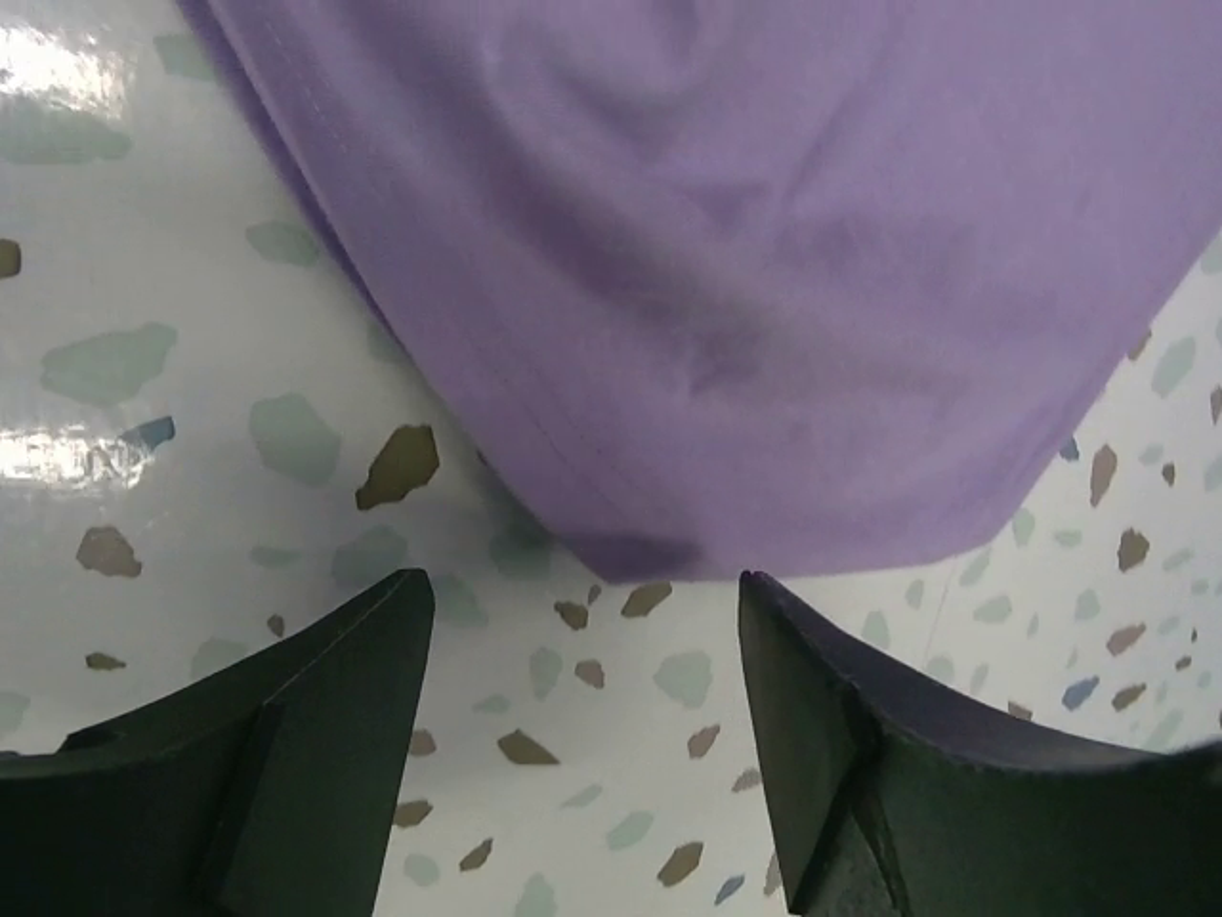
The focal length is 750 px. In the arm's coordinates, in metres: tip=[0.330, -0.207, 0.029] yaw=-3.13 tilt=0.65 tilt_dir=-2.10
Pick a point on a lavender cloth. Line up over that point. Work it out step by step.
Lavender cloth: at (770, 285)
Where the gripper would land: (552, 549)
Offset right in the picture ~ 0.052 m
Offset up in the picture ~ 0.056 m
Picture right, in the arm's axes = (cos(yaw), sin(yaw)) = (cos(-3.13), sin(-3.13)) = (-1.000, -0.012)
Picture up, in the arm's axes = (-sin(yaw), cos(yaw)) = (0.012, -1.000)
Move = offset right * picture right + offset up * picture up = 0.052 * (-1.000, -0.012) + 0.056 * (0.012, -1.000) = (-0.051, -0.057) m
New position = tip + move = (0.330, -0.207) + (-0.051, -0.057) = (0.279, -0.264) m
Length of the move = sqrt((-0.051)**2 + (-0.057)**2) = 0.076 m
Lined up before the move (within 0.02 m)? 0.076 >= 0.02, so no
